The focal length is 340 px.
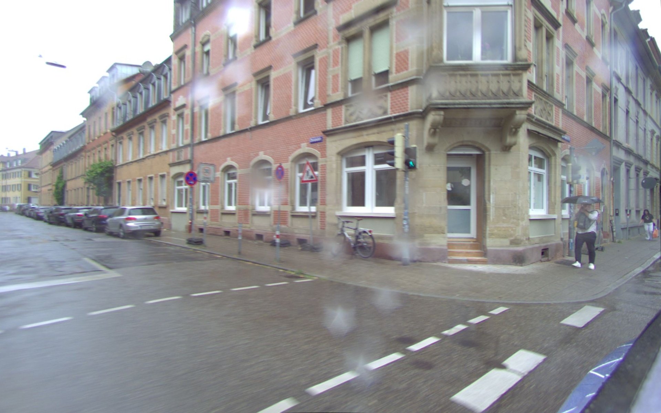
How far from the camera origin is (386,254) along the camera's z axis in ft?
31.3

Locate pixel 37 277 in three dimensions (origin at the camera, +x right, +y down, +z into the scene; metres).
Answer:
(-5.93, 1.49, 7.02)

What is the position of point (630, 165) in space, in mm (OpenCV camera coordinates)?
(16496, -1970, 18546)

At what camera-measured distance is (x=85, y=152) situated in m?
37.9

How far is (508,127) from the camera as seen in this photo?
8.56 m

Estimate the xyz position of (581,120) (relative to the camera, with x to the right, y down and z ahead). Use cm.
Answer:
(951, -295, 1271)

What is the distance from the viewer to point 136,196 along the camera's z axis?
25346 millimetres

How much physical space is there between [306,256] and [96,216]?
15428 mm

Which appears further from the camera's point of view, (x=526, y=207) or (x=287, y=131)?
(x=287, y=131)

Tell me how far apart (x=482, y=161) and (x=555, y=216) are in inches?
134

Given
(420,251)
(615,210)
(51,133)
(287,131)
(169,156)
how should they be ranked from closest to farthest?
1. (420,251)
2. (287,131)
3. (615,210)
4. (169,156)
5. (51,133)

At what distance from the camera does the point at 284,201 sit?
13.1m

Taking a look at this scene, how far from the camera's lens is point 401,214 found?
30.4 feet

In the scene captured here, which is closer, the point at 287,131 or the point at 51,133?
the point at 287,131

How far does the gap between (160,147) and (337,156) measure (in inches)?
608

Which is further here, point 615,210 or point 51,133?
point 51,133

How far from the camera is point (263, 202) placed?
15067 mm

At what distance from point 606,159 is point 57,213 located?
3545cm

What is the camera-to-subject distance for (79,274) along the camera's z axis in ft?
24.2

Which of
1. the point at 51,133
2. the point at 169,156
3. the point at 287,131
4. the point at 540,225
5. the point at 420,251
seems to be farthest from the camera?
the point at 51,133

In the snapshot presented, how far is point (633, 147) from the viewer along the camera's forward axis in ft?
61.5

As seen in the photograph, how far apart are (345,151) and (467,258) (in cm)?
469

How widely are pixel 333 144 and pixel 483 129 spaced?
4.44 meters
